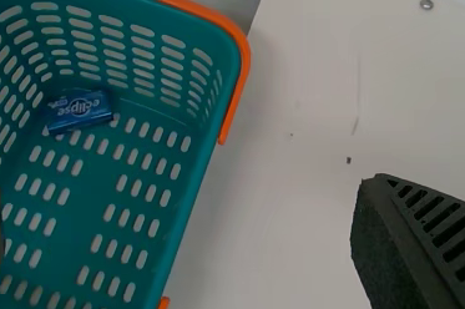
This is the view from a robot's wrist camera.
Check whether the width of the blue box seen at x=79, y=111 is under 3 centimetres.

No.

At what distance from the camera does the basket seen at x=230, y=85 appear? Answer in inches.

Around 15.8 inches.

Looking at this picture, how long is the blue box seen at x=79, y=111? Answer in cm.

Around 7.5 centimetres.

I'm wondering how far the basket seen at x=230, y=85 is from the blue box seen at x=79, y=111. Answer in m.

Around 0.250 metres.

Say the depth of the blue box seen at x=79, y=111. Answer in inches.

Around 22.9 inches.

